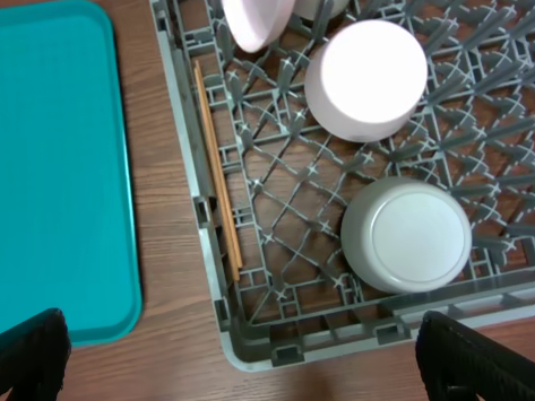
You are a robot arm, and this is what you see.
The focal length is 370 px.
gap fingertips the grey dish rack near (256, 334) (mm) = 315
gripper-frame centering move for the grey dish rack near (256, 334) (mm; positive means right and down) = (14, 224)
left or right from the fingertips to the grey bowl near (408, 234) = right
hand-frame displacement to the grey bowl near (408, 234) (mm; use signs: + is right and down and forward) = (150, 97, 215)
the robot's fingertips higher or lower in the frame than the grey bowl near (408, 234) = lower
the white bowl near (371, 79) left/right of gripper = right
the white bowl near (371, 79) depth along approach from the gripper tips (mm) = 283
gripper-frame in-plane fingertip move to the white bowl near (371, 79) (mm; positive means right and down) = (119, -29)
